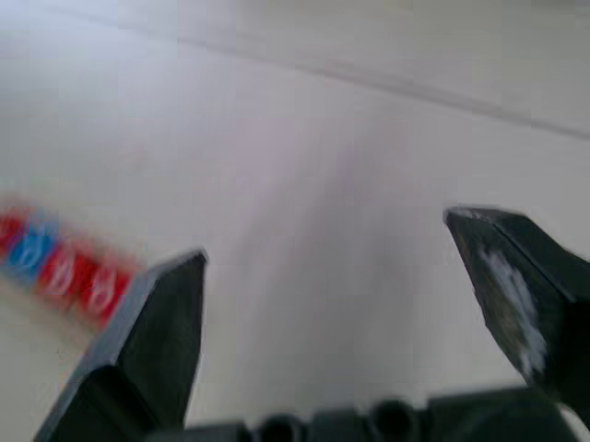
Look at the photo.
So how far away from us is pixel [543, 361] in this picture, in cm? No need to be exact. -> Pixel [543, 361] sits about 6 centimetres away.
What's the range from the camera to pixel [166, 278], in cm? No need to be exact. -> 8 centimetres from the camera.
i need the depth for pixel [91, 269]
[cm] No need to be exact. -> It's about 20 centimetres away.
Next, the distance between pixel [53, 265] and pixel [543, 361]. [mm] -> Around 225 millimetres.
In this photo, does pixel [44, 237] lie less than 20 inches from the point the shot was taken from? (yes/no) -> yes
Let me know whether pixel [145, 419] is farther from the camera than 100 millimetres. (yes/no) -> no
